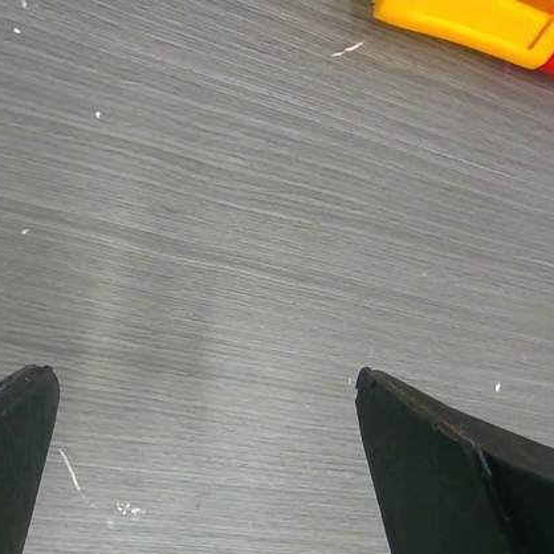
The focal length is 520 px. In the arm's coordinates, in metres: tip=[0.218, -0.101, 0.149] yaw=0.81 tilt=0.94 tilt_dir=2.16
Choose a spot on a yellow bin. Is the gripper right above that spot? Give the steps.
Yellow bin: at (521, 32)
Going straight down, the gripper lands at: (134, 362)
Error right in the picture ≈ 0.218 m
Error up in the picture ≈ 0.194 m
Picture right, in the arm's axes = (cos(yaw), sin(yaw)) = (cos(0.81), sin(0.81)) = (0.689, 0.724)
Picture up, in the arm's axes = (-sin(yaw), cos(yaw)) = (-0.724, 0.689)
Move = error right · picture right + error up · picture up = 0.218 · (0.689, 0.724) + 0.194 · (-0.724, 0.689) = (0.010, 0.291) m
Target = tip + move = (0.218, -0.101) + (0.010, 0.291) = (0.228, 0.190) m
Distance to move = √(0.010² + 0.291²) = 0.291 m
Lined up (within 0.02 m)? 0.291 ≥ 0.02, so no
